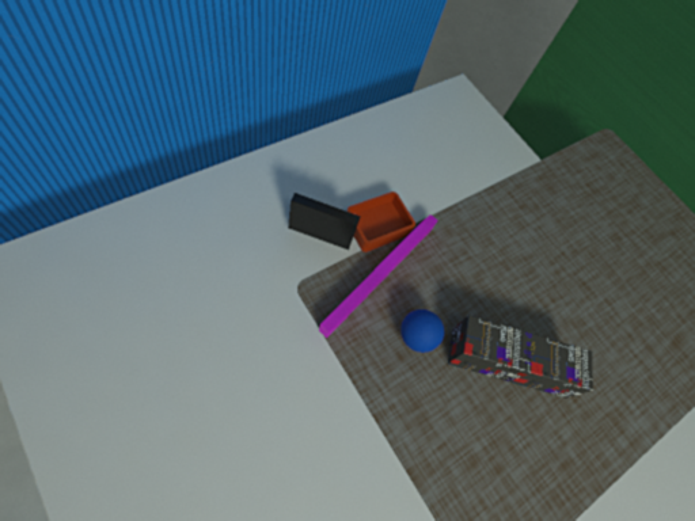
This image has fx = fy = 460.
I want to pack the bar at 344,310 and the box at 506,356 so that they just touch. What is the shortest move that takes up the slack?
about 10.2cm
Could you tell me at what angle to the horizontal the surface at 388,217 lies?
about 0°
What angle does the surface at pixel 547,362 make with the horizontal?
about 0°
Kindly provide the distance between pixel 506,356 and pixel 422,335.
about 9.4cm
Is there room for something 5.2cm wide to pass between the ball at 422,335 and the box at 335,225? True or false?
true
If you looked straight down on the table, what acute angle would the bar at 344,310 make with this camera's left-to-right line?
about 48°
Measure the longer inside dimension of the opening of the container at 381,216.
about 6.8cm
